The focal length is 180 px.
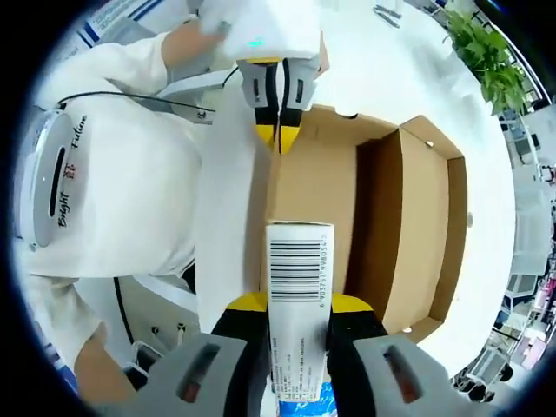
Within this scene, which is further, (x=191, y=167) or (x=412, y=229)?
(x=191, y=167)

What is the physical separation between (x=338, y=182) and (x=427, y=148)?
159 millimetres

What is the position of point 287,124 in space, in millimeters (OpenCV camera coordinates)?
(-6, -95, 184)

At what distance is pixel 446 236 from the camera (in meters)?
0.23

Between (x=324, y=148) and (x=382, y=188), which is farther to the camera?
(x=324, y=148)

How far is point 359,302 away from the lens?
0.279 feet

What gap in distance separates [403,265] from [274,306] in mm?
186

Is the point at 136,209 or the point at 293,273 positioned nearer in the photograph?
the point at 293,273

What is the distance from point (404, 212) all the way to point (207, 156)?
0.964 feet

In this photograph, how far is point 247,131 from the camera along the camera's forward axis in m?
0.27

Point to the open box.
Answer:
[417, 235]

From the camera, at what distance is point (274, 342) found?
0.236 feet

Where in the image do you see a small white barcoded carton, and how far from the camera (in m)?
[299,287], 0.073 m

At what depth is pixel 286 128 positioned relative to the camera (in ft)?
0.61

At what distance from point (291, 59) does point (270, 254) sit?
0.17 metres

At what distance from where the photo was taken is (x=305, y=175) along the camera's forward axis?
0.27 metres

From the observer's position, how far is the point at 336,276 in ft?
0.88

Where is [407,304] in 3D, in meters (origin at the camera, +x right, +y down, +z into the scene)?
(0.160, 0.130, 0.198)

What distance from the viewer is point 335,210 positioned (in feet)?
0.89
